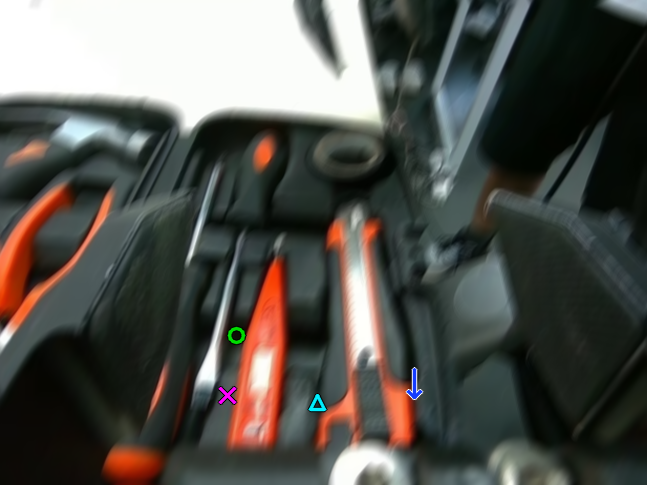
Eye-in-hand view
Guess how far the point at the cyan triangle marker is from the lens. 16.7 centimeters
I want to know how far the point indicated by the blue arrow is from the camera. 16.4 centimeters
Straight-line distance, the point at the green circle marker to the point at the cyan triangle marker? 4.9 centimeters
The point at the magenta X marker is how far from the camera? 16.8 centimeters
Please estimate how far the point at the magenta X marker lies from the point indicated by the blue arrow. 7.6 centimeters
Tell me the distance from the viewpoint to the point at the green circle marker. 18.9 centimeters
